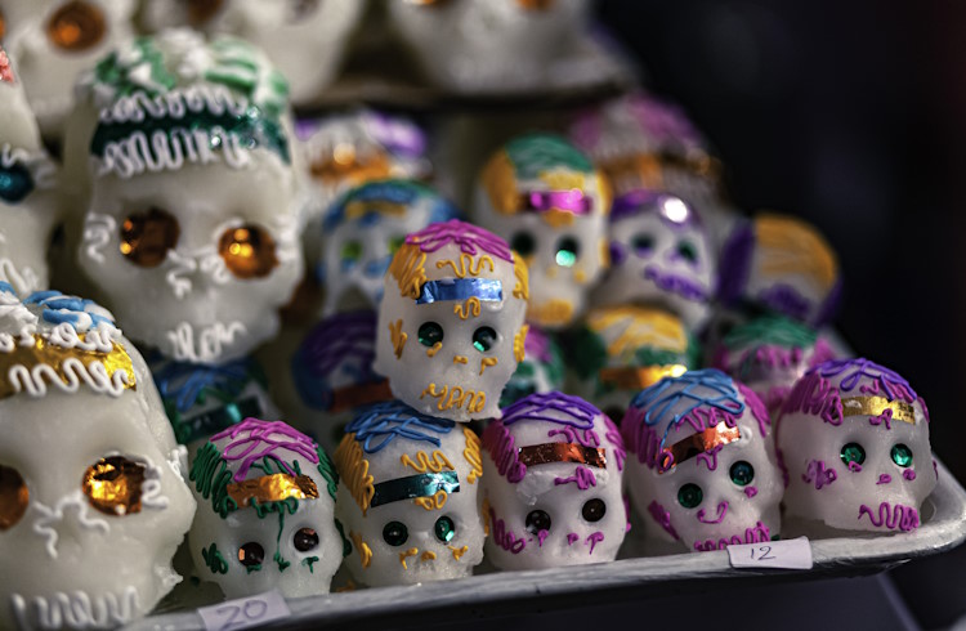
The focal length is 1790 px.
Determine whether the sugar skull with purple icing located at (451, 320) is wider than 6.2 cm. True or false?
false

I'm curious how long the white sugar skull located at (191, 193) is. Give it in centimeters. Reply in plain English.
Estimated 9.5 cm.

Not the length, the width: how wide is the gold foil eye located at (113, 484) (centimeters)? Reply in plain English.
Close to 1.5 cm.

How long does the price tag located at (772, 554) measure from end to end (centimeters)? Reply in plain English.
2.2 cm end to end.

What gripper opening do I need for the foil strip headband located at (272, 489) (centimeters)? Reply in plain English.
Probably around 0.7 cm.

The white sugar skull located at (191, 193): how wide (centimeters)? Reply in plain English.
Approximately 6.0 cm.

depth of the gold foil eye located at (113, 484)
Give it in centimeters. Reply in plain English.
The camera is 45.6 cm from the gold foil eye located at (113, 484).

